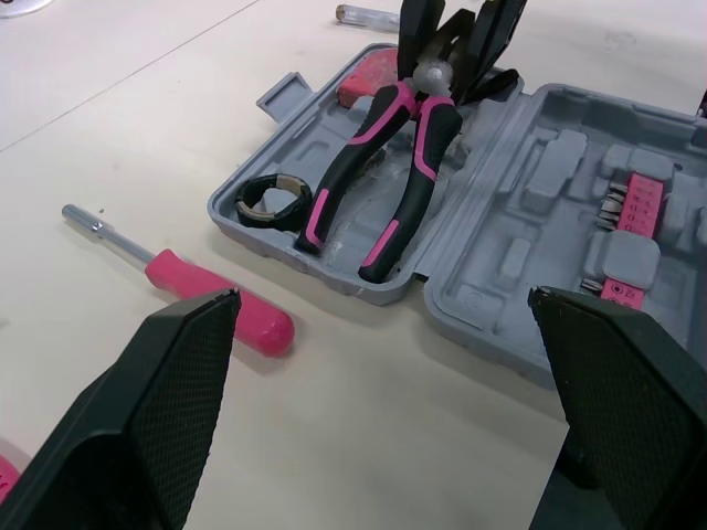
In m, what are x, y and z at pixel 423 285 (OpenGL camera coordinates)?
(0.035, -0.010, -0.213)

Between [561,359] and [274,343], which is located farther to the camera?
[274,343]

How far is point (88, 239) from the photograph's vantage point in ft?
0.838

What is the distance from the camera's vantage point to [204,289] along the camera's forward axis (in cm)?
20.8

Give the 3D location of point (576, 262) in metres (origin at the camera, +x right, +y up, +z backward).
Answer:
(0.109, 0.002, -0.209)

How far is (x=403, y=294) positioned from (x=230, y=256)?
97 mm

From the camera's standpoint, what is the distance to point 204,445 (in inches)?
3.18

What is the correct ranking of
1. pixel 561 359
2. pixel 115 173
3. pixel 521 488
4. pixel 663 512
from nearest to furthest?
pixel 663 512, pixel 561 359, pixel 521 488, pixel 115 173

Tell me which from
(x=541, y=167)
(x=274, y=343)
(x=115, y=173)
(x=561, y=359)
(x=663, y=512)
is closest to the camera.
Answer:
(x=663, y=512)

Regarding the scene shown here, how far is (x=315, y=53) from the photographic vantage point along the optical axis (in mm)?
363

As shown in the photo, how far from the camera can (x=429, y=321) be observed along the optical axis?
0.203m

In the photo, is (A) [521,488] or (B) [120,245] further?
(B) [120,245]

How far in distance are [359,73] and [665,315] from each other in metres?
0.234

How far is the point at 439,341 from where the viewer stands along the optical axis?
0.197 meters

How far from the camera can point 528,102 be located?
0.908 feet

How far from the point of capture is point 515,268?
0.208 m

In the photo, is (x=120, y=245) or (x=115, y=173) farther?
(x=115, y=173)

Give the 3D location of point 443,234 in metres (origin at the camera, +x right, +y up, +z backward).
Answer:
(0.046, 0.016, -0.217)

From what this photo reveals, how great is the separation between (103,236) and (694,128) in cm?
35.0

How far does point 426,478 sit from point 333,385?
0.053m

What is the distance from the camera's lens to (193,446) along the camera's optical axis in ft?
0.248

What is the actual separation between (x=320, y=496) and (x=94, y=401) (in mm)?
126

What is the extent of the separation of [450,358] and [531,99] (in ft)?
0.608
